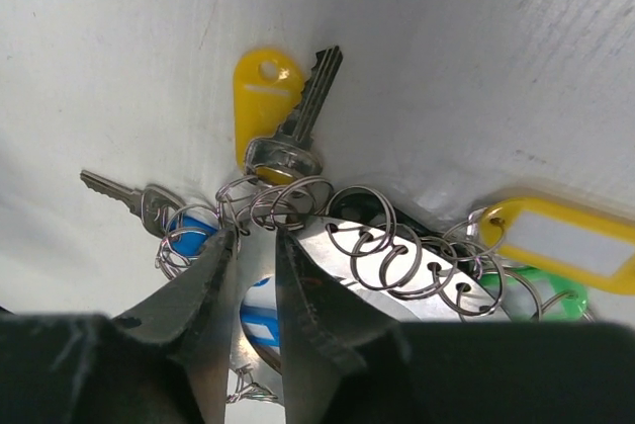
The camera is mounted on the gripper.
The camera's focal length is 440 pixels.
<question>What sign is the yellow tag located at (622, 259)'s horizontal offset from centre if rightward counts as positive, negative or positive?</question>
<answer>positive</answer>
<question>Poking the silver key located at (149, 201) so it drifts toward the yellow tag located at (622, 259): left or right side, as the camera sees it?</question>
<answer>left</answer>
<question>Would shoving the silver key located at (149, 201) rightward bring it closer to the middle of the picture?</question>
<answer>yes</answer>
